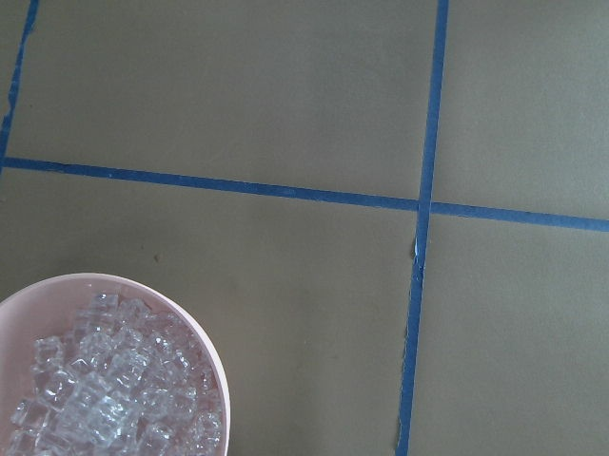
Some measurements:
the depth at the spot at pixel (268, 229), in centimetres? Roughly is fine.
40
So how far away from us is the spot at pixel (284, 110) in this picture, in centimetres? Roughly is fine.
41
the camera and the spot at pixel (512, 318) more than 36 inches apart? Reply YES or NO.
NO
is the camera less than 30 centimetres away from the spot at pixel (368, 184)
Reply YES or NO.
NO
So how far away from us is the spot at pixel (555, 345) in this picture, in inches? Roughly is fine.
15
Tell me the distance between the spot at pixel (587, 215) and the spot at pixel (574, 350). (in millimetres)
117
